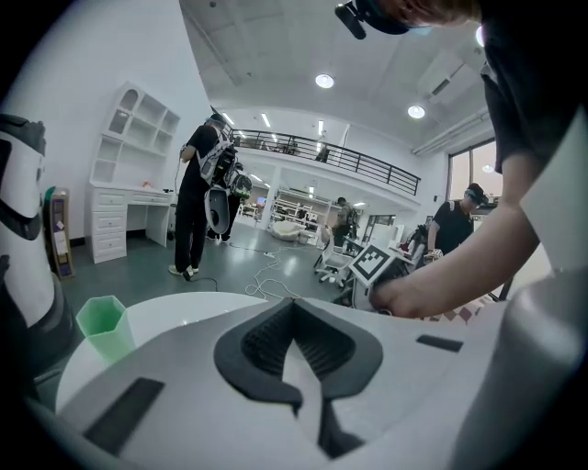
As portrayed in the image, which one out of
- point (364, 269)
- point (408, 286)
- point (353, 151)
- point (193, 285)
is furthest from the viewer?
point (353, 151)

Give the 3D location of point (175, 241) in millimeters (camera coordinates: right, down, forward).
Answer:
(-1849, 150, 1797)

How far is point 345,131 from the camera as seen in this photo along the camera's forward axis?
4.815 m

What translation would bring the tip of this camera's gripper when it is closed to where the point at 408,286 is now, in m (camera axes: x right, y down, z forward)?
(0.155, 0.024, 0.045)

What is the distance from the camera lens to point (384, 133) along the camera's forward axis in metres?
4.017

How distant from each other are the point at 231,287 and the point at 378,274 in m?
1.467

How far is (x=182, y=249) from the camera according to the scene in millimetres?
1179

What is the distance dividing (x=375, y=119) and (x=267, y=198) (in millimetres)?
4932

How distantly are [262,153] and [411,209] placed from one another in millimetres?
5861

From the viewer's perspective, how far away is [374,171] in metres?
4.362

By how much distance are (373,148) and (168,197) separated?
248.64 inches

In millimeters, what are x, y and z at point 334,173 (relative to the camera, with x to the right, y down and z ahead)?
(1409, -1952, 4301)

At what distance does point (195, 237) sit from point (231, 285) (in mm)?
658

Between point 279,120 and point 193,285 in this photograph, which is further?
point 279,120

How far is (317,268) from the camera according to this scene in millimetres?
2643

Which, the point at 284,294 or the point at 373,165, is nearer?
the point at 284,294

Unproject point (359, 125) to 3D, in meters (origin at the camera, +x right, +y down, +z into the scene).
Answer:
(2.477, -3.964, 4.059)

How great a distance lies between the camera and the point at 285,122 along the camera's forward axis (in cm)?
554.8

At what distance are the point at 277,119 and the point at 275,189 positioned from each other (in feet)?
13.109

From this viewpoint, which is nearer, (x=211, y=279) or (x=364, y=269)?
(x=364, y=269)

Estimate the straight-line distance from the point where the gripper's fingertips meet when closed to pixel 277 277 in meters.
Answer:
1.850

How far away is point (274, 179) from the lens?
4.536 meters

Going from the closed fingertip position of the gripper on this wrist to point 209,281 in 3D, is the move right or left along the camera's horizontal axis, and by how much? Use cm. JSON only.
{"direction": "left", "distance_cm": 88.0}

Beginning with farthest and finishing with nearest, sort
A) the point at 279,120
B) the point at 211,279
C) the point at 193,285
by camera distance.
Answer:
1. the point at 279,120
2. the point at 211,279
3. the point at 193,285

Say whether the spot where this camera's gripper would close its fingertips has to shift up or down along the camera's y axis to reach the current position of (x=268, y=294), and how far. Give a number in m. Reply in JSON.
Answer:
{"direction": "down", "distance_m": 0.622}

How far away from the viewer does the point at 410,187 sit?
13.885 feet

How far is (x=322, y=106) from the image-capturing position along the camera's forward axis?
395.0cm
